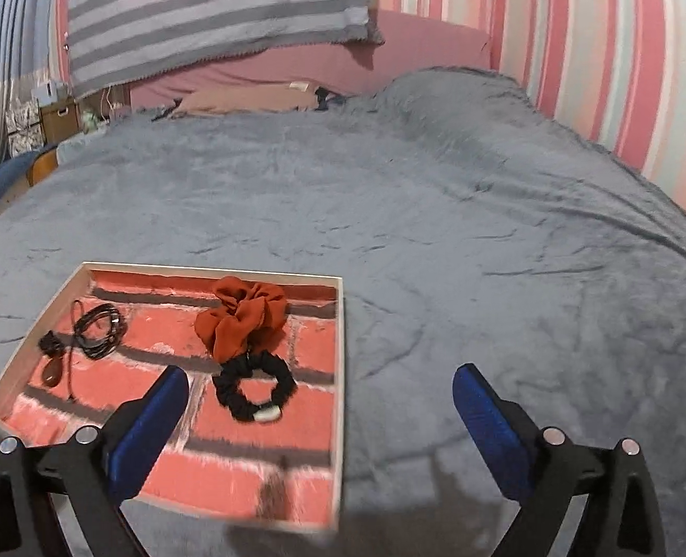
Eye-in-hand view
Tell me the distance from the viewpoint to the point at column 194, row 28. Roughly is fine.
111cm
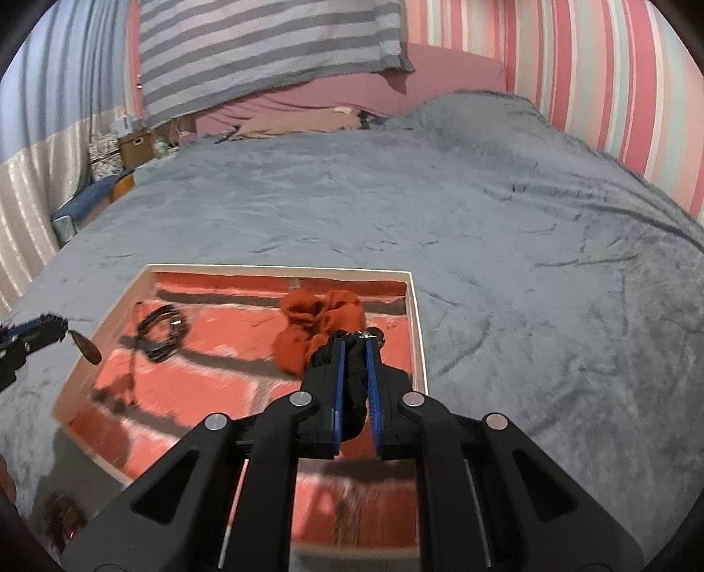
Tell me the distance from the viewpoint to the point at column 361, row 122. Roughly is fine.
127cm
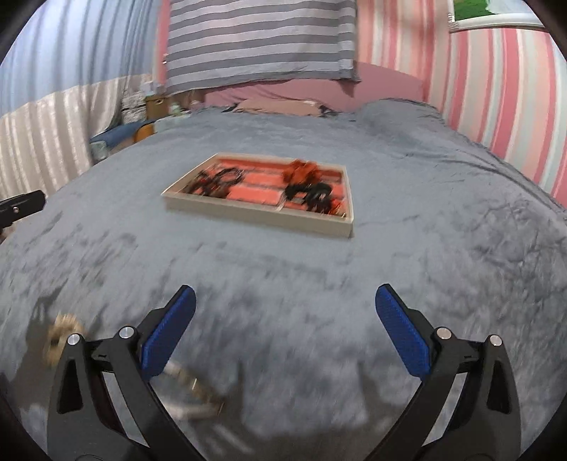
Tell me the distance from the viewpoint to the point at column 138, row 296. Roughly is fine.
21cm
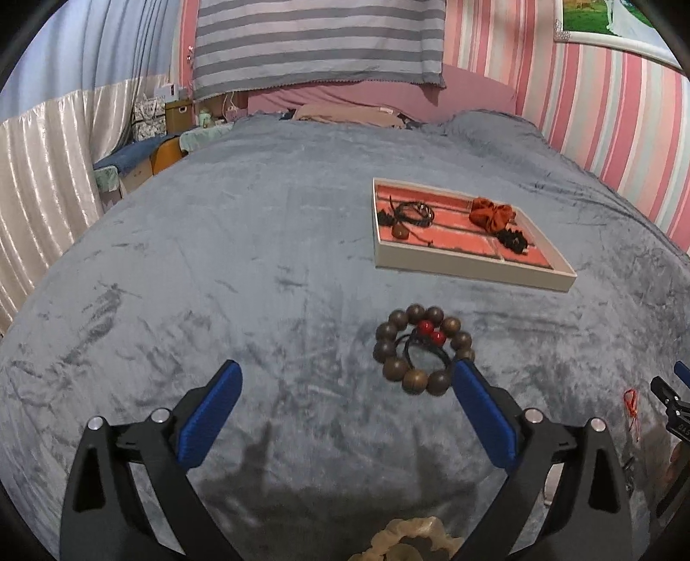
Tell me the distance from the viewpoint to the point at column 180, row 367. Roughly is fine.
19cm
